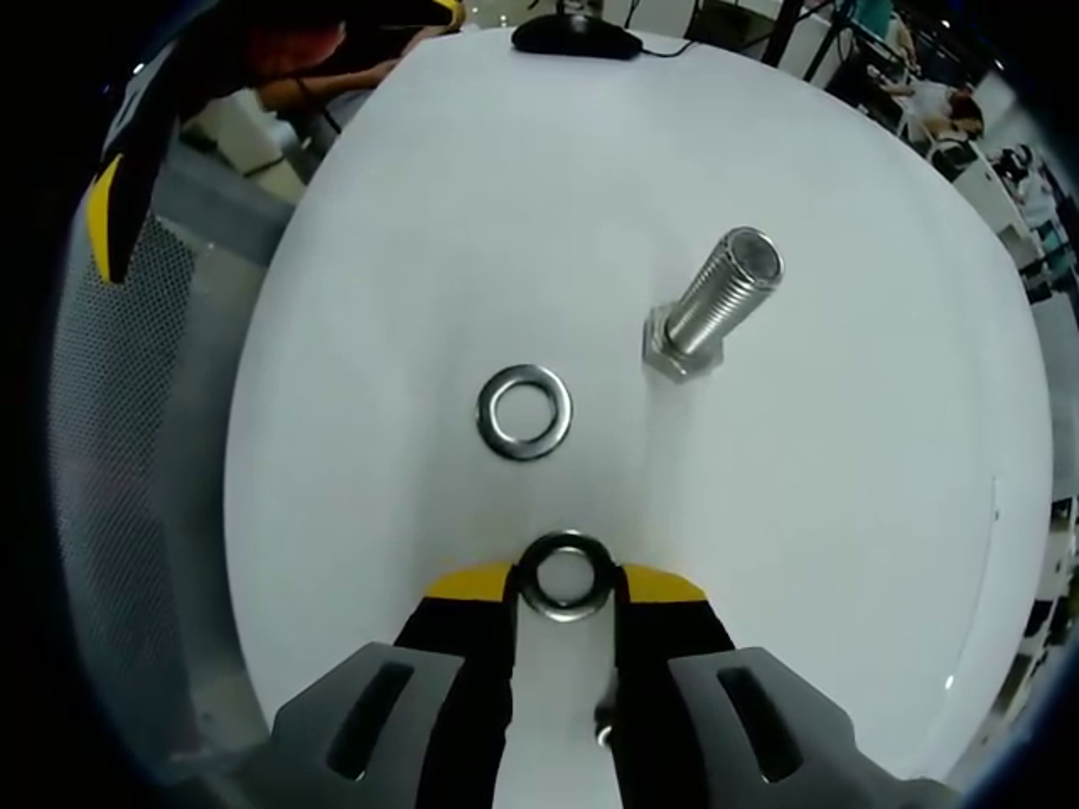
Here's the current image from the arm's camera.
[request] Any idea how wide the shiny bare-metal washer at column 511, row 447 is, in cm?
[reply] 3.4cm
[request] Could you tell me how far apart the shiny bare-metal washer at column 511, row 447 and the small washer at column 560, row 610 really are, in cm?
[reply] 6.5cm
